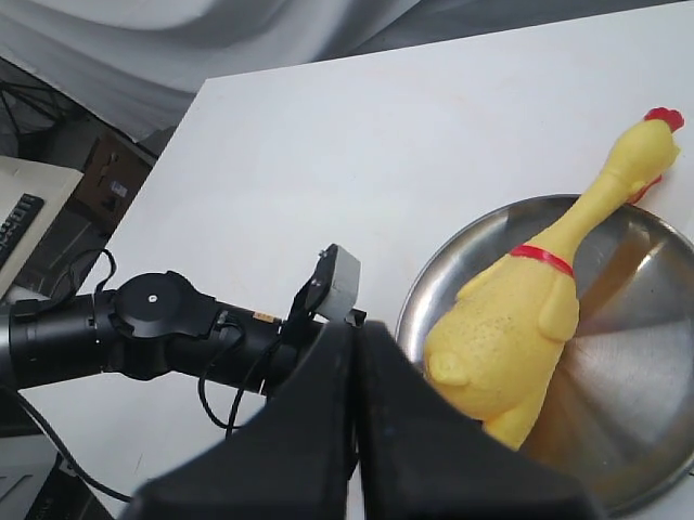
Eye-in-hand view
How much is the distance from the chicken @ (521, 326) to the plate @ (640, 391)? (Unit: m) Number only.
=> 0.122
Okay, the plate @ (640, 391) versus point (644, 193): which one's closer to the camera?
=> plate @ (640, 391)
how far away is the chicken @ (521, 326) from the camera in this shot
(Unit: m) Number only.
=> 0.341
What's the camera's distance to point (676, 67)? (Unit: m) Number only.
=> 0.502
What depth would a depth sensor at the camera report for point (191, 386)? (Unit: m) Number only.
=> 0.685
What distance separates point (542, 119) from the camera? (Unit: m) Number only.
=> 0.565
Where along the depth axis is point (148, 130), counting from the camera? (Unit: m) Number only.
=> 2.295
